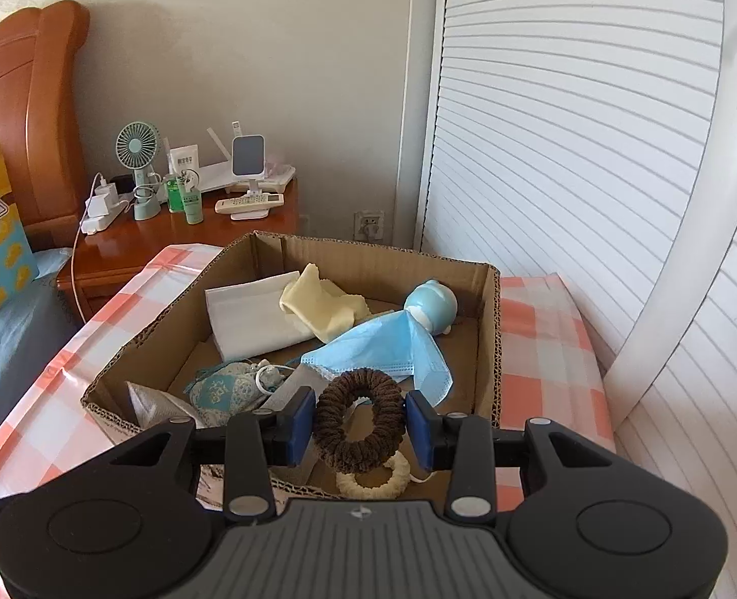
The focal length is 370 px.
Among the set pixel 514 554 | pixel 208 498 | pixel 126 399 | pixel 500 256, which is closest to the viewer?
pixel 514 554

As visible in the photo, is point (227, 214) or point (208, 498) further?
point (227, 214)

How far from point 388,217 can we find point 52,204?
2.954 ft

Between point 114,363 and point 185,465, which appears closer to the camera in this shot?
point 185,465

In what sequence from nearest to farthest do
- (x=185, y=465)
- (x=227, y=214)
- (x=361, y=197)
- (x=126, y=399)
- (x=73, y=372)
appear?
(x=185, y=465), (x=126, y=399), (x=73, y=372), (x=227, y=214), (x=361, y=197)

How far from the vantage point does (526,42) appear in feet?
1.42

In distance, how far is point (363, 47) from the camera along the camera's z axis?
0.77 metres

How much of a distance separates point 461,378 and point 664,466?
0.725 feet

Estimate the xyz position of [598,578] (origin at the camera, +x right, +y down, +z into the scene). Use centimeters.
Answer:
(3.3, 3.9, 3.4)

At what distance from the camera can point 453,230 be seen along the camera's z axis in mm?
823

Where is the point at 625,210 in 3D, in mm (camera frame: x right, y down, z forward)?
(277, -98, 329)

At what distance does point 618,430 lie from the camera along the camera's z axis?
30.8cm

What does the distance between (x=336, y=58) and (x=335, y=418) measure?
902mm

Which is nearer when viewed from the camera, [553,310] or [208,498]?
[208,498]

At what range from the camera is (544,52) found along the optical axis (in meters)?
0.40

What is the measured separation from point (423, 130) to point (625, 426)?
0.84m

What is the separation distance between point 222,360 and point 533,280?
0.39 meters

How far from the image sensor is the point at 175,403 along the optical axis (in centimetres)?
21.8

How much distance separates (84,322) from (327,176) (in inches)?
27.41

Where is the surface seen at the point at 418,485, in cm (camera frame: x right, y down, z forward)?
(3.3, 12.3, 22.6)

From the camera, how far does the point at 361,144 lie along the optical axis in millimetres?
928

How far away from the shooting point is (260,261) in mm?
394

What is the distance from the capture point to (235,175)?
0.68 m
